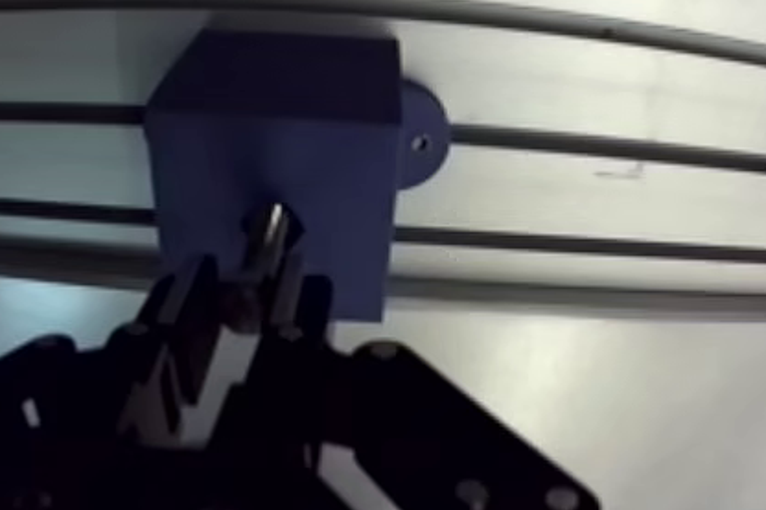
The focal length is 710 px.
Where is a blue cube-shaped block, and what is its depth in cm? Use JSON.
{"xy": [275, 109], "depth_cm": 20.1}
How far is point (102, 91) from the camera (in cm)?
26.5
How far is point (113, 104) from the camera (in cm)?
27.5
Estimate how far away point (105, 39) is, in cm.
25.3
